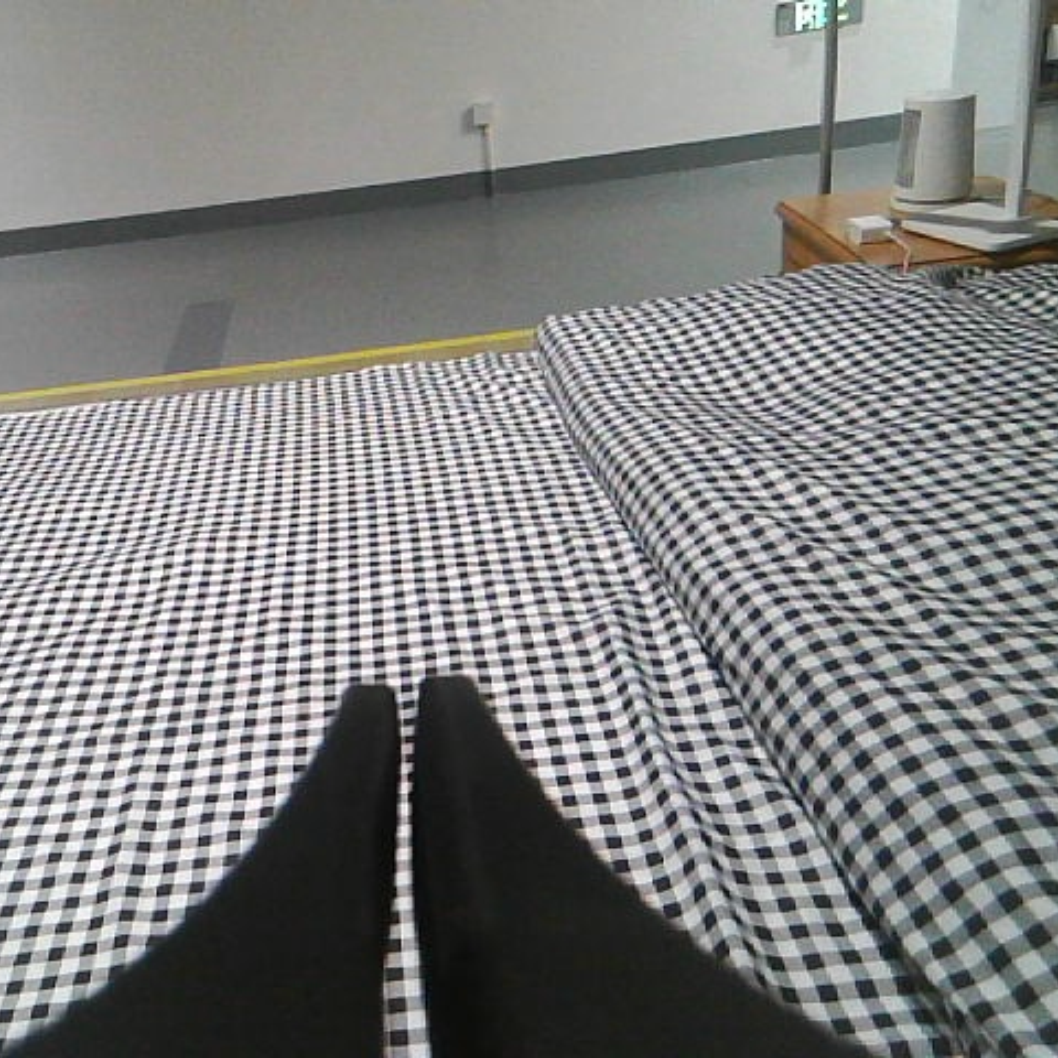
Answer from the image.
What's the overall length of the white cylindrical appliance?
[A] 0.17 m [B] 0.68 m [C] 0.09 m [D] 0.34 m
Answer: [A]
